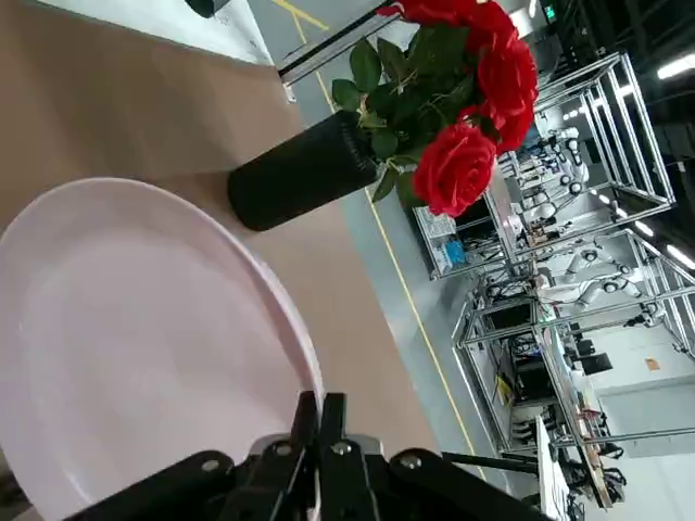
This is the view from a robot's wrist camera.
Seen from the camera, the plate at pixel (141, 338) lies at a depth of 7in.
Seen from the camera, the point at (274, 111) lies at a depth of 29in.
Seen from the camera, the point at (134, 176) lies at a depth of 17in.
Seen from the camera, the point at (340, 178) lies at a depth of 20in.
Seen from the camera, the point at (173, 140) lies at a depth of 20in.
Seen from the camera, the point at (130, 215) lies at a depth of 6in.
